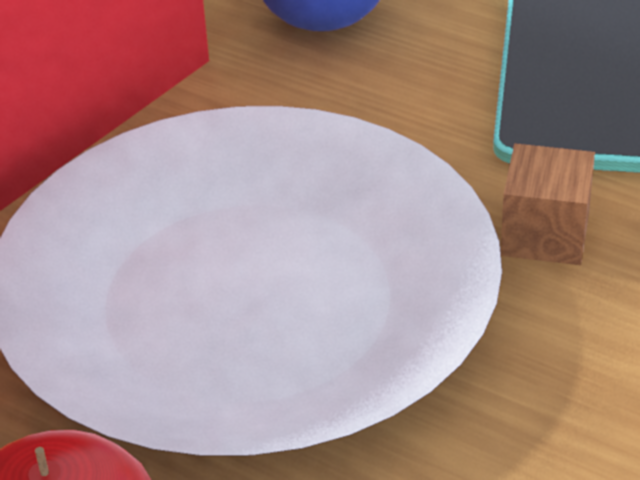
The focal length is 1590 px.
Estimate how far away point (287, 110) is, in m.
0.667
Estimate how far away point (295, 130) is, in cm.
66.3
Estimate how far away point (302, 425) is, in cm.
54.4
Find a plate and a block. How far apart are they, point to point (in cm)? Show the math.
Plate: at (245, 280), depth ~ 61.8 cm
Block: at (547, 204), depth ~ 60.7 cm
Offset across the image ~ 12.0 cm
Depth offset = 61.8 - 60.7 = 1.1 cm
Straight-line distance = sqrt(offset across the image**2 + depth offset**2) = sqrt(12.0**2 + 1.1**2) = 12.1 cm
